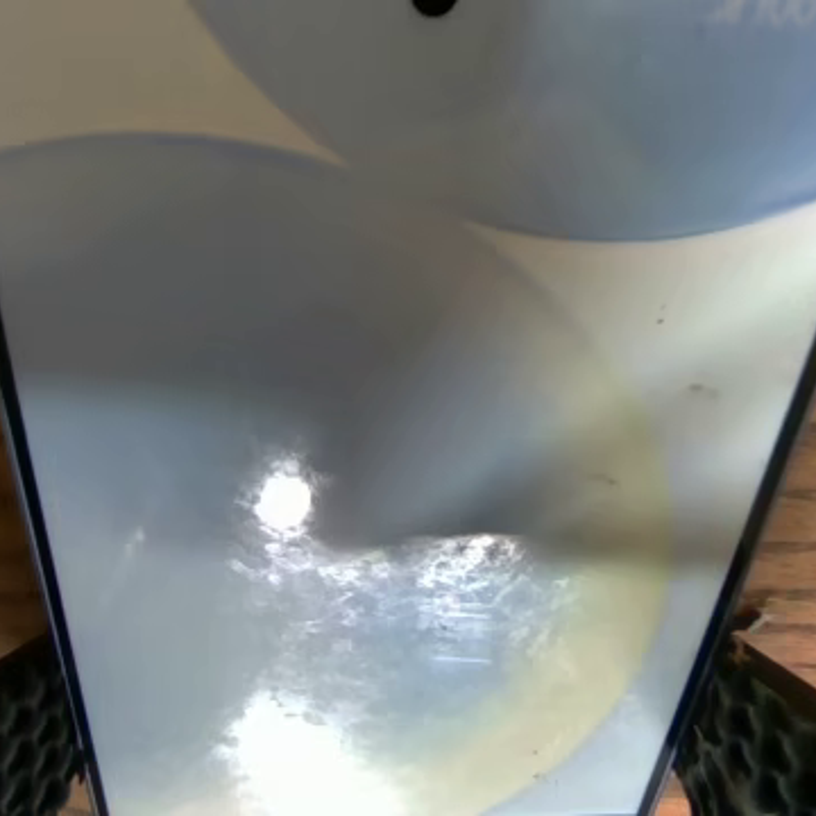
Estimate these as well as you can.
**Would you say the end effector should go up or down, in its camera view, to point directly at the phone @ x=420, y=252? Tell me briefly.**
Direction: up.

**Measure the sideways offset of the phone @ x=420, y=252 from the jaws. Measure in centimetres. Tell me briefly.**
For the phone @ x=420, y=252: 0.7 cm to the right.

